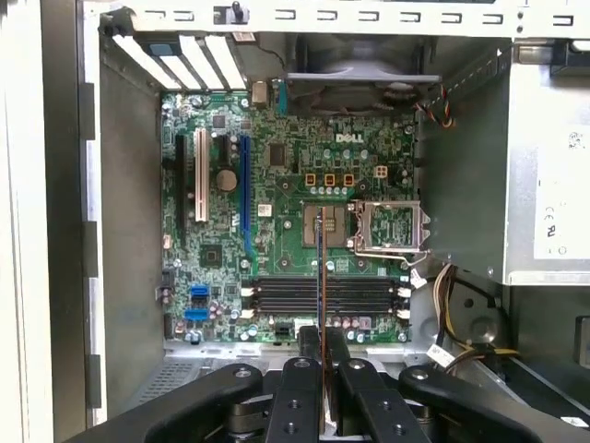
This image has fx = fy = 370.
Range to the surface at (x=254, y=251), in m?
0.355 metres

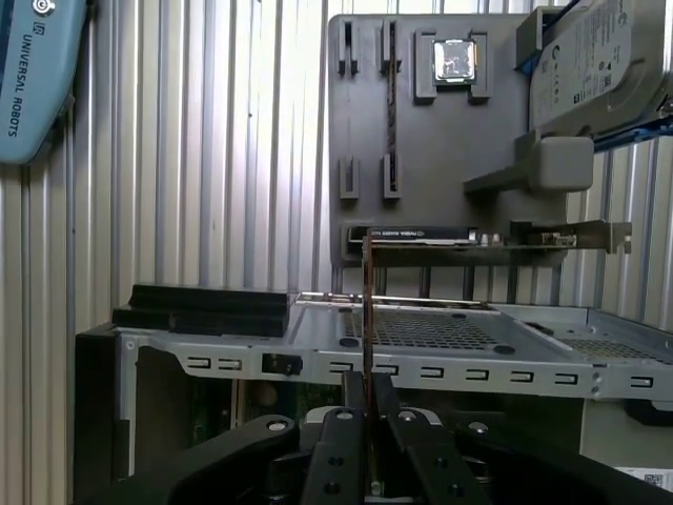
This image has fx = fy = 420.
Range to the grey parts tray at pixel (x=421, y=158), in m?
0.352 metres

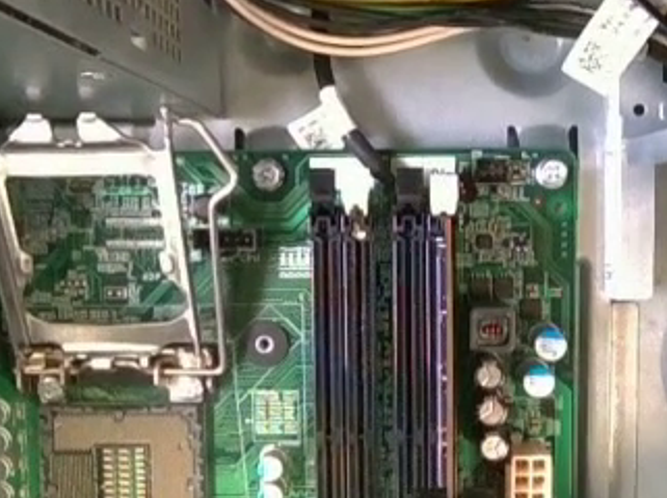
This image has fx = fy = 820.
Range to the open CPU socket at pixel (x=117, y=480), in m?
0.218 metres

